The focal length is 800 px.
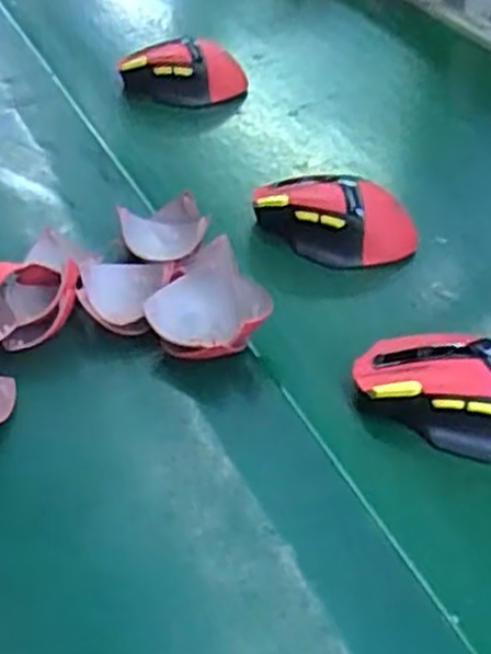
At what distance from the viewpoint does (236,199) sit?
65.8 cm

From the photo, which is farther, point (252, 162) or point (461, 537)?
point (252, 162)

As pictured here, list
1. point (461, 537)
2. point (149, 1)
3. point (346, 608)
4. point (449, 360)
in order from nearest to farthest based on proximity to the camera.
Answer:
point (346, 608) < point (461, 537) < point (449, 360) < point (149, 1)

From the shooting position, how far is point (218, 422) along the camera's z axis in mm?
467

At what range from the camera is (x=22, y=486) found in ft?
1.44

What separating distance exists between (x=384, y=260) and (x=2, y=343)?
270 millimetres

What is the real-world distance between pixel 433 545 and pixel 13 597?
218 mm

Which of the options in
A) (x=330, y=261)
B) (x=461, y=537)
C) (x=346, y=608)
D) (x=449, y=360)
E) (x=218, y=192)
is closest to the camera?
(x=346, y=608)

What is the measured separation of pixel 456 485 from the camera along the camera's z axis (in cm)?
44.7

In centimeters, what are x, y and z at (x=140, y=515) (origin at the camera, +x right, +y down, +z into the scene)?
(-5.5, 10.0, 41.5)

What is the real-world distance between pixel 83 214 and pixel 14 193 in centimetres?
7.7

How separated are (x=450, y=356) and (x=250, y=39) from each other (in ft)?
1.82

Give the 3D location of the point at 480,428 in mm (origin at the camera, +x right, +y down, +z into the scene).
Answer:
(128, 58, 459)

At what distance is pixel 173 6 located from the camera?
935mm

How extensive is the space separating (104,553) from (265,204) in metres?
0.30

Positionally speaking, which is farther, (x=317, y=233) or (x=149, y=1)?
(x=149, y=1)

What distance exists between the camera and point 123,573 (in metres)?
0.39

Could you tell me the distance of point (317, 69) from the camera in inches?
32.63

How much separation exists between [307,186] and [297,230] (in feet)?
0.10

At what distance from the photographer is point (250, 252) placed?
0.62 metres

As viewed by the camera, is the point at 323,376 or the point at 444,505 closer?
the point at 444,505

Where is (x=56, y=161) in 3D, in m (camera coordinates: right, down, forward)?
(-0.156, -0.132, 0.680)

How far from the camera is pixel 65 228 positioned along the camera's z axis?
0.61 m
